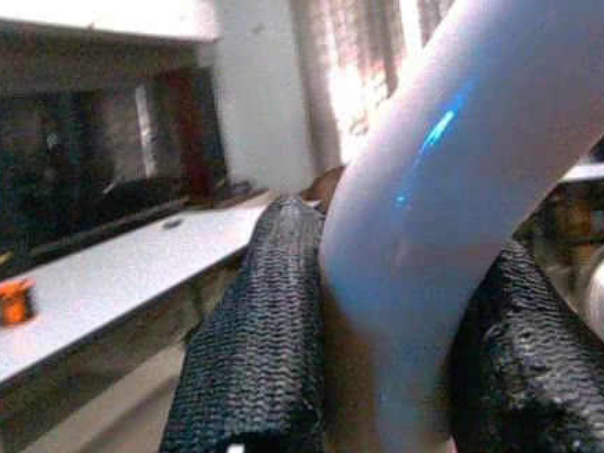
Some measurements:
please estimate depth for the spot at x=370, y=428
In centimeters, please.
7.8
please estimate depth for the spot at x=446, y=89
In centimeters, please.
6.4
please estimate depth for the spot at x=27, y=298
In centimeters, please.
115.0
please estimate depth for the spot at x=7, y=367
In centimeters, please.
95.4
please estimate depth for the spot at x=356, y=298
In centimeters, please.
7.2
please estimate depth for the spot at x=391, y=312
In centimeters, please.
6.9
